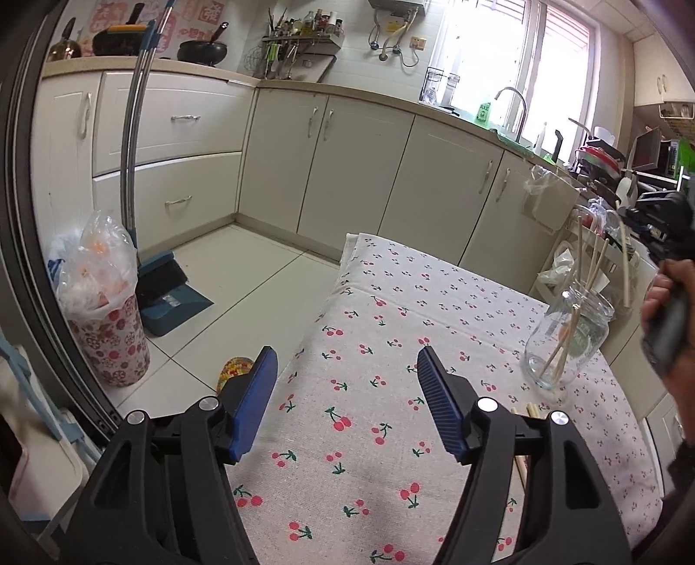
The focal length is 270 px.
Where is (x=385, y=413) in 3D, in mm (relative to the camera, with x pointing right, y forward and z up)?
(28, 170, -91)

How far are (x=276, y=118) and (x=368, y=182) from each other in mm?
530

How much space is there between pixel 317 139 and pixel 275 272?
0.595 meters

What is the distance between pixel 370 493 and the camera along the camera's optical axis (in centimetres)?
11.5

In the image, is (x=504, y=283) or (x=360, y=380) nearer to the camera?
(x=360, y=380)

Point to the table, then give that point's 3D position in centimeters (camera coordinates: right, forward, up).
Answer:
(391, 313), at (4.7, 27.7, -3.2)

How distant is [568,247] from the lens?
0.736 meters

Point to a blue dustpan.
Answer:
(170, 296)

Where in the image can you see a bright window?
(513, 57)

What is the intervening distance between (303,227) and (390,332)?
3.489 ft

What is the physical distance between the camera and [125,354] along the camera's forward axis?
0.437 metres

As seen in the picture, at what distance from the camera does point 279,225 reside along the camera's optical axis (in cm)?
127.9

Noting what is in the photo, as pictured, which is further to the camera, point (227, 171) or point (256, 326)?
point (227, 171)

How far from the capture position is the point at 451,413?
2.98 inches

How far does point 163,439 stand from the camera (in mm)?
56

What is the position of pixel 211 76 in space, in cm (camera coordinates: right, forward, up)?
(-51.6, 70.1, 79.1)

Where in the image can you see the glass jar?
(569, 339)

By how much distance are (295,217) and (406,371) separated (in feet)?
3.693

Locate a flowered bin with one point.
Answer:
(108,330)

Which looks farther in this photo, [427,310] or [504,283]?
[504,283]

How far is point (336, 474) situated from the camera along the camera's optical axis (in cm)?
12.2

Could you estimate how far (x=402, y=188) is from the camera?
1.016 m
